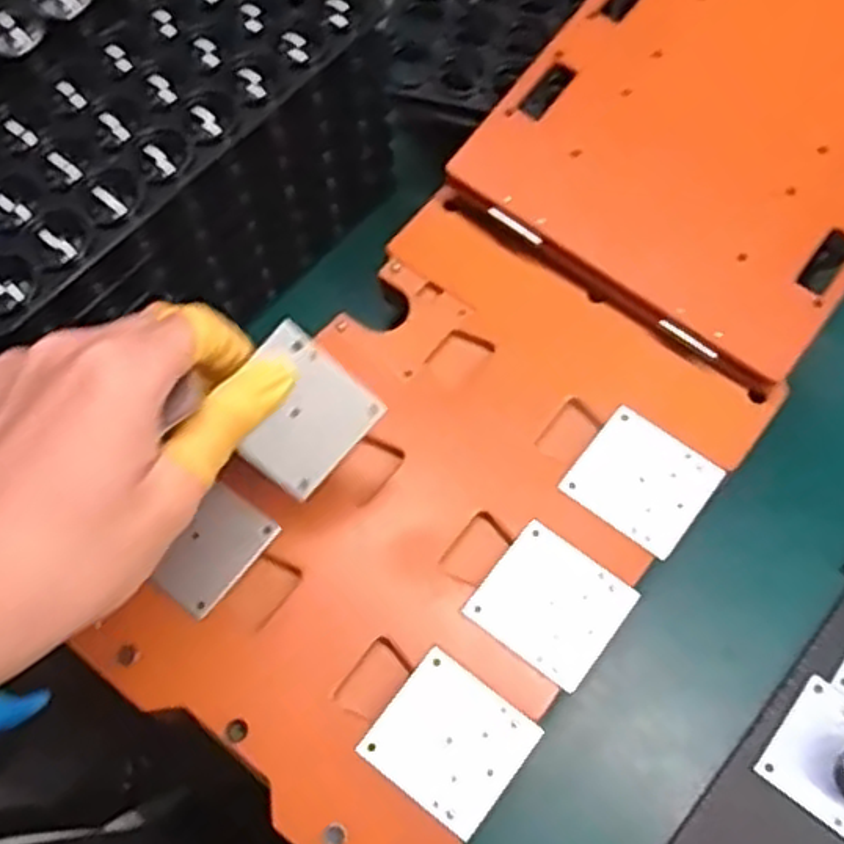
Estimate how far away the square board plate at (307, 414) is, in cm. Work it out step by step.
Edge pixels: (260, 345), (363, 439)
True span ≈ 4.8 cm
Apparent span = √((363 − 260)² + (439 − 345)²) = 139 px
Focal length ≈ 920 px
Distance from the camera = focal length × true span ÷ apparent span = 920 × 4.8 ÷ 139 = 31.8 cm
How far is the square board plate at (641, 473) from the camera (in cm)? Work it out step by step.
Edge pixels: (588, 444), (695, 520)
True span ≈ 5.0 cm
Apparent span = √((695 − 588)² + (520 − 444)²) = 131 px
Distance from the camera = focal length × true span ÷ apparent span = 920 × 5.0 ÷ 131 = 35.1 cm
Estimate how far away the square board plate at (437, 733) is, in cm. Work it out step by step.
Edge pixels: (390, 700), (505, 790)
True span ≈ 4.9 cm
Apparent span = √((505 − 390)² + (790 − 700)²) = 146 px
Distance from the camera = focal length × true span ÷ apparent span = 920 × 4.9 ÷ 146 = 30.9 cm
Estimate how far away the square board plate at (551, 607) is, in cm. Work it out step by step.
Edge pixels: (496, 562), (607, 646)
True span ≈ 5.0 cm
Apparent span = √((607 − 496)² + (646 − 562)²) = 139 px
Distance from the camera = focal length × true span ÷ apparent span = 920 × 5.0 ÷ 139 = 33.1 cm
